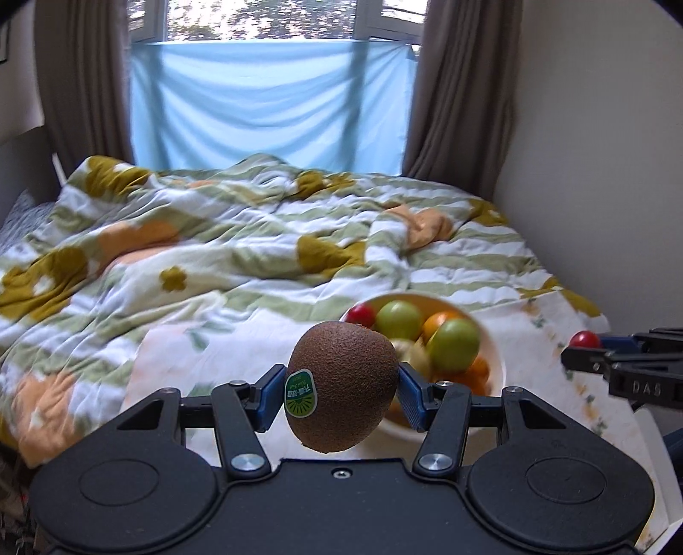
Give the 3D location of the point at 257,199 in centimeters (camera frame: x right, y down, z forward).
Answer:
(-26.2, -30.5, 92.7)

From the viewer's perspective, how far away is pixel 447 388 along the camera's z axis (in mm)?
100

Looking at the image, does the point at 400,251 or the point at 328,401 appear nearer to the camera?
the point at 328,401

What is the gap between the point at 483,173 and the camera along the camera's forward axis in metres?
1.268

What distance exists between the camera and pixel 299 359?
0.128m

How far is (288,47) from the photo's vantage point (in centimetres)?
100.9

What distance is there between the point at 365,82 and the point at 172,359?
4.439 feet

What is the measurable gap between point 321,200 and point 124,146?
917 mm

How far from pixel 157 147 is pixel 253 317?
1172mm

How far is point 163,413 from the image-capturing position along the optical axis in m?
0.077

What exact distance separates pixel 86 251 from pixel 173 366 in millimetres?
617

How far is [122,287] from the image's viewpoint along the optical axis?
58.7 cm

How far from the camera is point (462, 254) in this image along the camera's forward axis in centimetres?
86.4

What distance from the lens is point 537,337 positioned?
39.3cm

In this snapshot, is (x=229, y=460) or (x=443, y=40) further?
(x=443, y=40)

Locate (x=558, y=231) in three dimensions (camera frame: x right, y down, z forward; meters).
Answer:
(0.767, -0.237, 0.920)

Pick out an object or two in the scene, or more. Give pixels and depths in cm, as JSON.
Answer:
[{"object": "brown kiwi", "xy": [342, 384], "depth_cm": 11.8}, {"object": "bowl", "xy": [495, 354], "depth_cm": 32.8}]

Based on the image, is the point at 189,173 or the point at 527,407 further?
the point at 189,173
